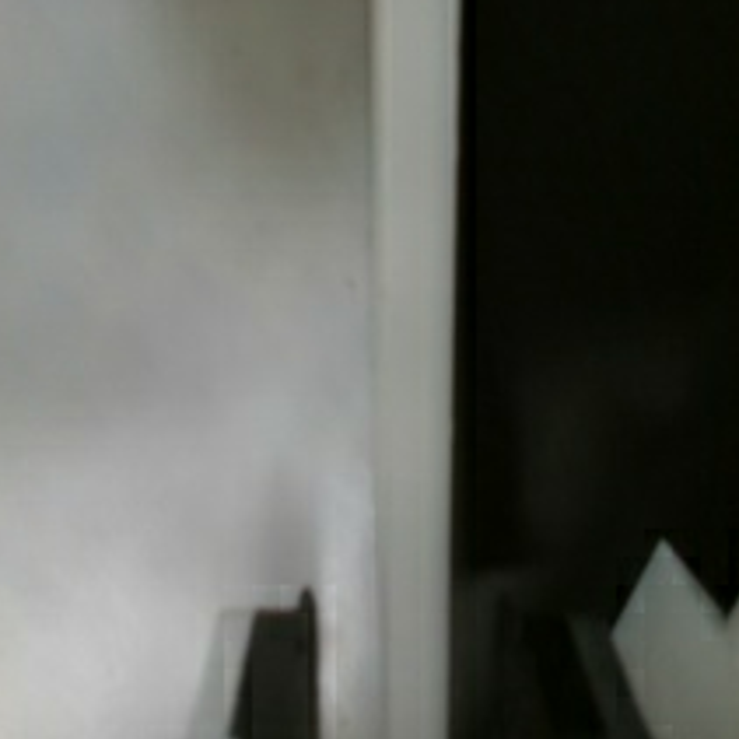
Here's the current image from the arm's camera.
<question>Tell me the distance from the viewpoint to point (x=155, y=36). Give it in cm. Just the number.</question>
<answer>7.3</answer>
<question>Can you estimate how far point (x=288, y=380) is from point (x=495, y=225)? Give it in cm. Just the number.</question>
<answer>3.3</answer>
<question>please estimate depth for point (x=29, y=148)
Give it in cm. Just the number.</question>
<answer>7.5</answer>
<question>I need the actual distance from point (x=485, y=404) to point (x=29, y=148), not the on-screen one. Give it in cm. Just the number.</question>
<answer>6.6</answer>
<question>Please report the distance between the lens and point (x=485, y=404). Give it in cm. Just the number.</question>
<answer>7.8</answer>
